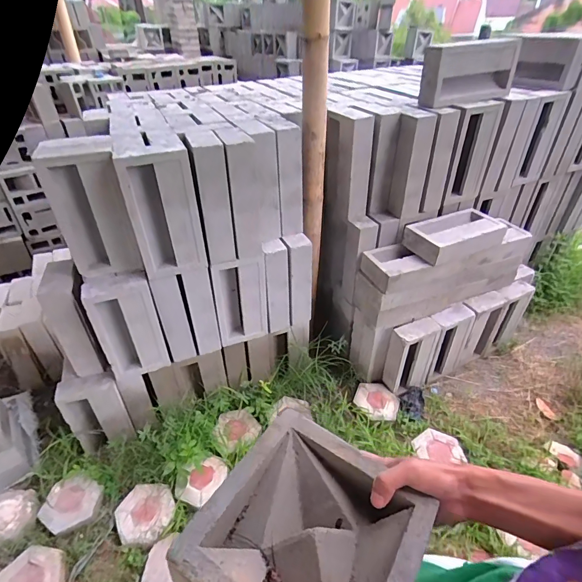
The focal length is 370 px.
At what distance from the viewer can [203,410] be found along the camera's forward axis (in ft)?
4.93

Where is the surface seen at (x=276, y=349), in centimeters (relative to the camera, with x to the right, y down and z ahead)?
(-6.4, 26.2, 165.5)

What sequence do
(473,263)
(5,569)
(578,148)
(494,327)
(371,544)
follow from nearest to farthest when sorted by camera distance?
1. (371,544)
2. (5,569)
3. (473,263)
4. (494,327)
5. (578,148)

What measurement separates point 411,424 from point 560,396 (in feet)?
2.51

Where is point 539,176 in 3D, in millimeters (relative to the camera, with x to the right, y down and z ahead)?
(1321, -608, 1960)

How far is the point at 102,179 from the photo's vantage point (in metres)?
1.00

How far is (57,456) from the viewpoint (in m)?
1.43

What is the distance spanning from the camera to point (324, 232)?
1.54m

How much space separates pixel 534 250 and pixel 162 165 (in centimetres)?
218.5

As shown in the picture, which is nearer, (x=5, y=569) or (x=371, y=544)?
(x=371, y=544)

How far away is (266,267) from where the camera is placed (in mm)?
1359

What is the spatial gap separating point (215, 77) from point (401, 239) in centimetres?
167.4

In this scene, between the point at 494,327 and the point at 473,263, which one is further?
the point at 494,327

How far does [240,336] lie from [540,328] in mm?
1813

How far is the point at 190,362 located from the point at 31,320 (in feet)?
2.44

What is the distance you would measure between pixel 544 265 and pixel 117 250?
235.6 cm

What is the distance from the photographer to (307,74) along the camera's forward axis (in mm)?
1083

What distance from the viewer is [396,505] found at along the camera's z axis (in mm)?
396

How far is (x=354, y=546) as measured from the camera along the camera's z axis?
1.256 feet

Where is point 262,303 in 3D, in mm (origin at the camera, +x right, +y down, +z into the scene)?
(-112, 49, 1463)

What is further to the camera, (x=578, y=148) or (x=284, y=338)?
(x=578, y=148)

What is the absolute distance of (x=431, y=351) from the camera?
171.3 centimetres

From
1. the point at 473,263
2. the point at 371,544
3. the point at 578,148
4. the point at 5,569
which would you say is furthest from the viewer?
the point at 578,148
